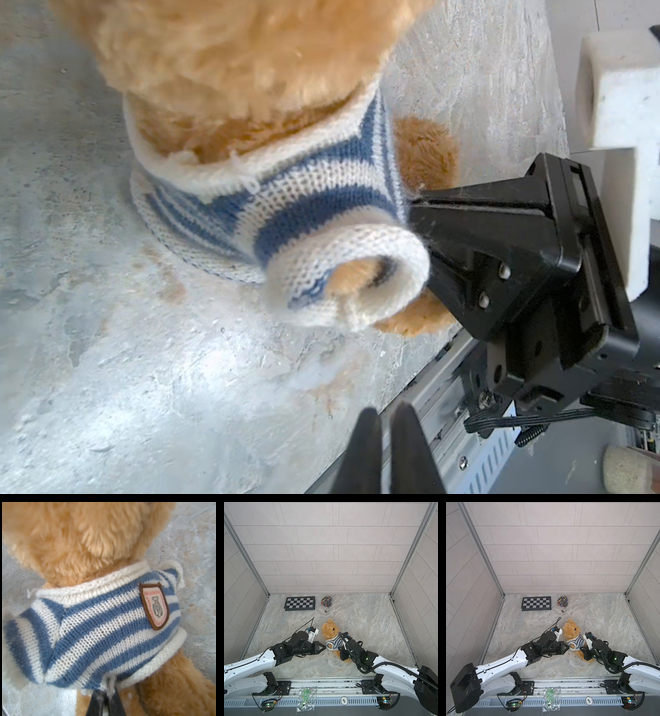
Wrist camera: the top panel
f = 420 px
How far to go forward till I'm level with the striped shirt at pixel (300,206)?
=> Approx. 17mm.
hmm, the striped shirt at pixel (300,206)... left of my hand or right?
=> Left.
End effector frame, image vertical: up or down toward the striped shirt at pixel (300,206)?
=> Up.
